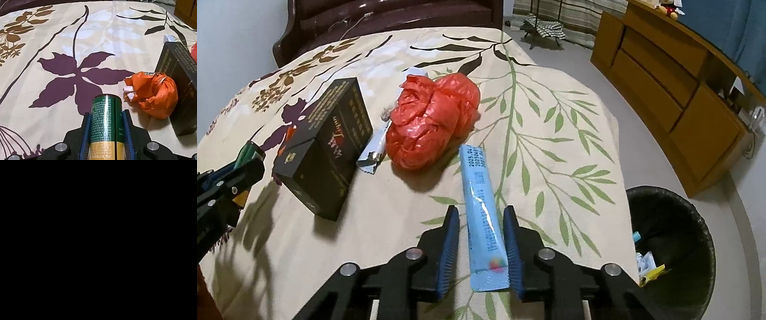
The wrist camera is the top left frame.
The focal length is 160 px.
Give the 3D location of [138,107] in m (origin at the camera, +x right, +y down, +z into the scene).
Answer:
(0.043, 0.029, 0.164)

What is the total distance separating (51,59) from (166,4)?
224.3cm

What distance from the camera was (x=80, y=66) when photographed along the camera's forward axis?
8.19 inches

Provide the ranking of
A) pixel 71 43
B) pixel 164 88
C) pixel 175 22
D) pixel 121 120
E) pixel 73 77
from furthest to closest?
pixel 175 22, pixel 71 43, pixel 73 77, pixel 164 88, pixel 121 120

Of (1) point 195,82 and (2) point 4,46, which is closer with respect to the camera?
(1) point 195,82

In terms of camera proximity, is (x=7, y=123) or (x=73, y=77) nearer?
(x=7, y=123)

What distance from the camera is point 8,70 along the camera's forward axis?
0.209 m

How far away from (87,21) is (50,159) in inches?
11.97

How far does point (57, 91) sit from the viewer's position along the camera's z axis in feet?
0.594

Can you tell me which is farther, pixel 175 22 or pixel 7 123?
pixel 175 22

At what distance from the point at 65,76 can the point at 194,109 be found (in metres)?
0.151

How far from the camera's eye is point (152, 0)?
1.697 meters

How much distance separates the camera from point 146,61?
21.5cm

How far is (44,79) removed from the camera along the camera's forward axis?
194 millimetres

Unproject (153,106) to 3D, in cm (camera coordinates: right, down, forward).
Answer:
(4.7, 2.3, 13.0)

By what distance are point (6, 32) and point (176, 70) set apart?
33.3 centimetres

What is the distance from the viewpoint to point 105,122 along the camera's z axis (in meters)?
0.102

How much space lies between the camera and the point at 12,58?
23.0 cm

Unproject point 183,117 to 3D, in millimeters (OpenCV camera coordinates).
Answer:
(77, 34, 126)

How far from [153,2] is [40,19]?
208.6cm

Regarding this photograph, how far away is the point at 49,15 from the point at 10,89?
260 mm

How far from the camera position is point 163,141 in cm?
13.6

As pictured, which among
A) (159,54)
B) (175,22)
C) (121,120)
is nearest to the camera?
(121,120)
